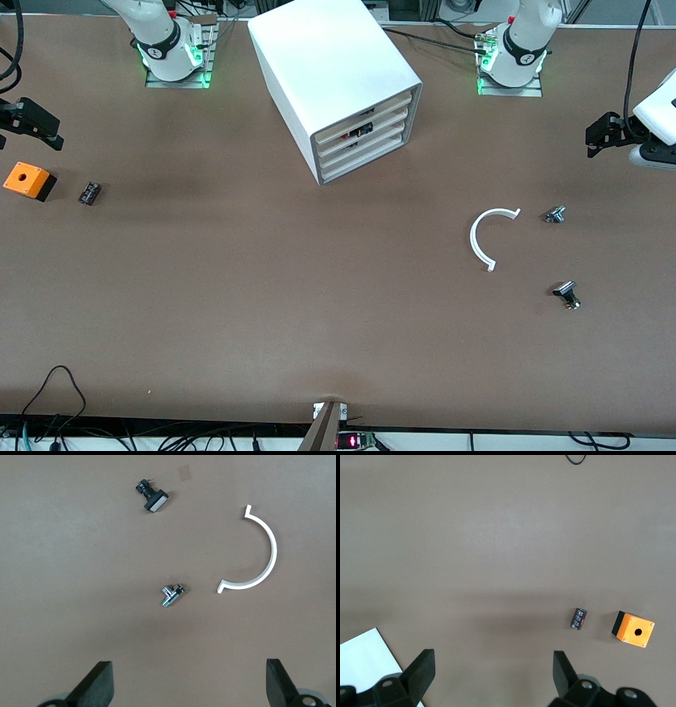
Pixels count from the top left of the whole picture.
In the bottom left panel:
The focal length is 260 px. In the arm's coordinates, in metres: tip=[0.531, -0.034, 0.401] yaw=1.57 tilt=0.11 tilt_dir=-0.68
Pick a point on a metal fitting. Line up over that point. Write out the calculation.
Metal fitting: pixel (172, 595)
Going straight down, the gripper lands at: (216, 563)
Offset right in the image ≈ -0.094 m
Offset up in the image ≈ -0.066 m
Image right, in the arm's axes = (cos(yaw), sin(yaw)) = (cos(1.57), sin(1.57)) = (0.001, 1.000)
Image up, in the arm's axes = (-sin(yaw), cos(yaw)) = (-1.000, 0.001)
Move = offset right · image right + offset up · image up = -0.094 · (0.001, 1.000) + (-0.066) · (-1.000, 0.001) = (0.066, -0.094) m
Target = tip + move = (0.531, -0.034) + (0.066, -0.094) = (0.597, -0.128) m
Distance to move = √(0.066² + (-0.094)²) = 0.115 m
Lined up already (within 0.02 m)? 0.115 ≥ 0.02, so no
